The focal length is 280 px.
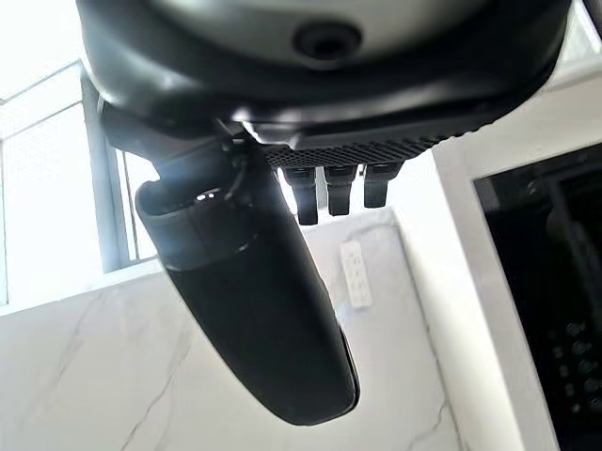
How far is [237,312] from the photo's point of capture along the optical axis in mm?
64

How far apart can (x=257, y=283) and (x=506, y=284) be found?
0.418 metres

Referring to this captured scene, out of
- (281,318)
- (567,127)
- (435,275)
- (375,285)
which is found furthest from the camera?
(375,285)

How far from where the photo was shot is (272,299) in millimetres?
63

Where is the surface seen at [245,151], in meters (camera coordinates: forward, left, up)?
(0.058, 0.011, 0.017)

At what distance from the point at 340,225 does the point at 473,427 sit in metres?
0.598

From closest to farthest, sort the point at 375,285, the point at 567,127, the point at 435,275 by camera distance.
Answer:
the point at 567,127 → the point at 435,275 → the point at 375,285

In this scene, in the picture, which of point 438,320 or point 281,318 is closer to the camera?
point 281,318

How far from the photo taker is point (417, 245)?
62.3 centimetres

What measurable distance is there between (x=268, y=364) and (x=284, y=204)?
0.039 metres

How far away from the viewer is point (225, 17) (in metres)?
0.041

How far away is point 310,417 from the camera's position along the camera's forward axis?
3.09 inches

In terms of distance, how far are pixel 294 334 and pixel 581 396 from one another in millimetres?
503

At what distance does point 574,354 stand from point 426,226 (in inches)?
10.08

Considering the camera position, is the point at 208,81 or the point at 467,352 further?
the point at 467,352

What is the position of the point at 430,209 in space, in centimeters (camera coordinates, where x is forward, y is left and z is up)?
(44.0, -20.2, 4.1)

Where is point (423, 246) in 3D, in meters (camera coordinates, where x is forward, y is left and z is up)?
(0.564, -0.245, -0.021)

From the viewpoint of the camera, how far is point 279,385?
0.238 feet

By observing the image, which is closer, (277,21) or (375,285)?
(277,21)

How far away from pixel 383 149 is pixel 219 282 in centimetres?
5.4

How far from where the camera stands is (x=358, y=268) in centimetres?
87.5

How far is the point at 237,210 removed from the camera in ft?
0.187

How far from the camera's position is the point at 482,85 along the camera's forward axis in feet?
0.157
